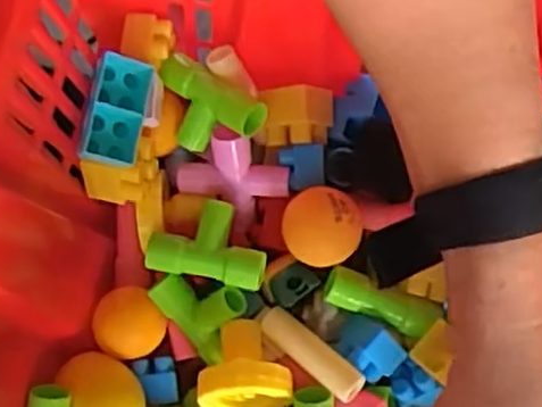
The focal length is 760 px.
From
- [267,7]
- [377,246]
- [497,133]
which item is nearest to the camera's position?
[497,133]

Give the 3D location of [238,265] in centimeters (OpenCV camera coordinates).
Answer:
(-1.6, 3.0, 36.1)

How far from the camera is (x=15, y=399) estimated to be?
1.136ft

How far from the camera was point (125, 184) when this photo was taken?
36.1 cm

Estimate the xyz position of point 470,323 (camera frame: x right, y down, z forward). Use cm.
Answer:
(6.7, 4.0, 25.4)

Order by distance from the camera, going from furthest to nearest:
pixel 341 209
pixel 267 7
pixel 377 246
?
1. pixel 267 7
2. pixel 341 209
3. pixel 377 246

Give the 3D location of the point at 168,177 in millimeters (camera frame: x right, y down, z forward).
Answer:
(-54, -14, 400)

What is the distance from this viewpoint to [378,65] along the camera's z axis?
256mm

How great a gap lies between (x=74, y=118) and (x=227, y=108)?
73mm

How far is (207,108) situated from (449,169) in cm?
15.4

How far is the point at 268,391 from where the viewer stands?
0.34m

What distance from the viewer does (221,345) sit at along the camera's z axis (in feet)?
1.23

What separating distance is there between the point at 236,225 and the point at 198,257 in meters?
0.04

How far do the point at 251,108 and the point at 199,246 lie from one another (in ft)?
0.23

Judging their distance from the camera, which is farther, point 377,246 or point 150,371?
point 150,371

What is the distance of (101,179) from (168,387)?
0.355 feet

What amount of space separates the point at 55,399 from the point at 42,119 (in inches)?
4.97

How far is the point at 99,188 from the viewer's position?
0.36m

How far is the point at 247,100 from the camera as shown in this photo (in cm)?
36.3

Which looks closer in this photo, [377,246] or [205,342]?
[377,246]

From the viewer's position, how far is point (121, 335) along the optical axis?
1.224 ft

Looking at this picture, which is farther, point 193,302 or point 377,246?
point 193,302

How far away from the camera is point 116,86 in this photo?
0.35m
